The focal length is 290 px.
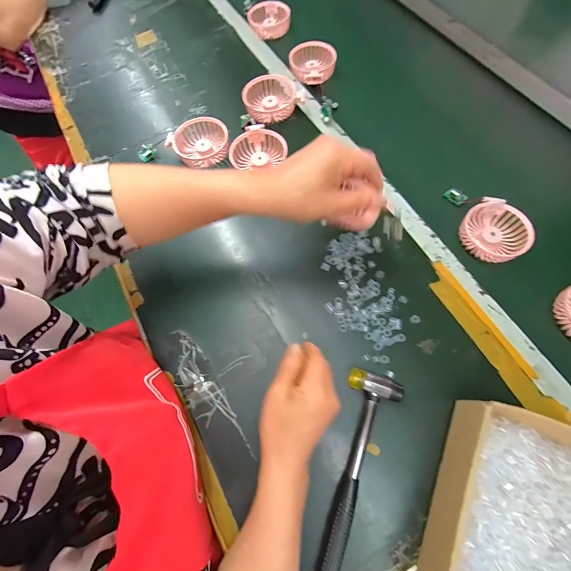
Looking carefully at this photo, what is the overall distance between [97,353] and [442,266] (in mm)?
433

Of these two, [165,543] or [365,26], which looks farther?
[365,26]

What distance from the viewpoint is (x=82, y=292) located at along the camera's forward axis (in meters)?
0.523

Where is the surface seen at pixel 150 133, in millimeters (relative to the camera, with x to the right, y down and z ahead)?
(-242, -274, 529)

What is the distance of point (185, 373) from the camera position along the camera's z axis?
1.262 ft

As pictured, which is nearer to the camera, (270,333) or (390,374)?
(390,374)

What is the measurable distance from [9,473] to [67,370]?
2.89 inches

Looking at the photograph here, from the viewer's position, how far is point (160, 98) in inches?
22.22

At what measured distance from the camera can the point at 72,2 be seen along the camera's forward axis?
0.677 metres

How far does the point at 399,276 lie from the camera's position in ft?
1.328

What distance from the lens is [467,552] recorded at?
0.904 ft

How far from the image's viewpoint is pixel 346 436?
36.2 centimetres

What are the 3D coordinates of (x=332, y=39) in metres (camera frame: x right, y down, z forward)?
(0.149, -0.779, 0.930)

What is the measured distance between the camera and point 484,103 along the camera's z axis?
651 millimetres

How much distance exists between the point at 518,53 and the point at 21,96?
1.279 metres

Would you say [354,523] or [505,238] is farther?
[505,238]

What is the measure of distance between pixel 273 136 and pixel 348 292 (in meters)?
0.288

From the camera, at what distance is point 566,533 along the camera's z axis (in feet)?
0.924

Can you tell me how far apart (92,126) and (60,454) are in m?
0.572

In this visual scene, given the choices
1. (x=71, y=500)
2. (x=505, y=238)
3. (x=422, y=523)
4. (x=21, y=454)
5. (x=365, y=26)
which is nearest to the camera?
(x=21, y=454)

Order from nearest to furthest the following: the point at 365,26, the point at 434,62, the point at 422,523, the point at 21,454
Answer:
the point at 21,454 → the point at 422,523 → the point at 434,62 → the point at 365,26

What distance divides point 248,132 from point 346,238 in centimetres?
23.9

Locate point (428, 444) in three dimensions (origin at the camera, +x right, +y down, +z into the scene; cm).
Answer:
(16.2, 18.1, 33.4)
